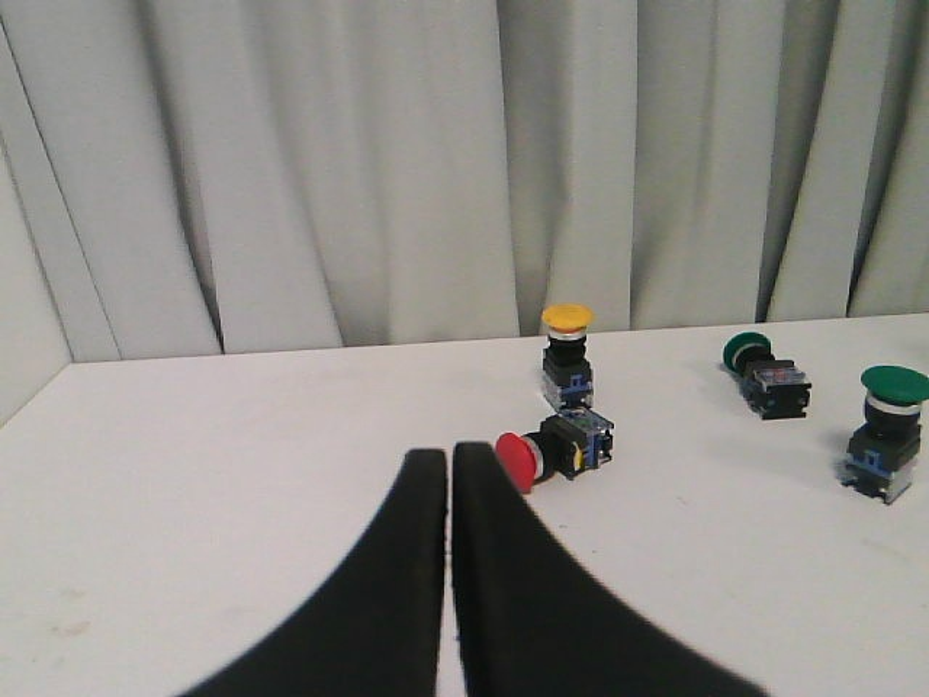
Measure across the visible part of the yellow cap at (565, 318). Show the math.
Physical size ≈ 3.8 cm
Edge pixels: (542, 318), (592, 318)
Size in the image = 592 - 542 = 50 px
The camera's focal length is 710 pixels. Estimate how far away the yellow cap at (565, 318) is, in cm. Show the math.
Depth = focal length × physical size / size in the image = 710 × 3.8 / 50 = 54.0 cm
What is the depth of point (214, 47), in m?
0.560
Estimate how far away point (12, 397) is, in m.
0.616
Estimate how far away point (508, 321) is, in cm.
68.8
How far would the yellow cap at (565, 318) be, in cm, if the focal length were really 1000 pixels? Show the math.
Depth = focal length × physical size / size in the image = 1000 × 3.8 / 50 = 76.0 cm
